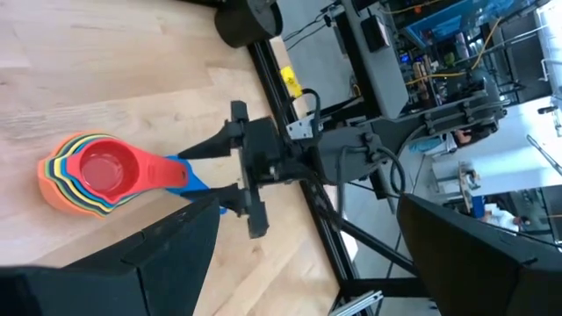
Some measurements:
> What's the distance to the point at column 289, row 262 from the camera position? Use inches. Answer in JSON.
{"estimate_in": 23.2}
> Need depth of the point at column 132, row 96 from the camera. Use inches. Answer in JSON.
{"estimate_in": 15.4}
> Which of the point at column 148, row 48 and the point at column 266, row 282 is the camera farther from? Answer in JSON.
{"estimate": "point at column 266, row 282"}
> Give me the depth of the point at column 475, row 131. Use inches. Answer in JSON.
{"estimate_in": 16.3}
> How far do you reckon the point at column 266, row 282 is from the point at column 132, row 96? Use inches. Answer in JSON.
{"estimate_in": 15.0}
> the point at column 320, row 44 further from lens than the point at column 78, row 140
Answer in JSON.
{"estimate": true}
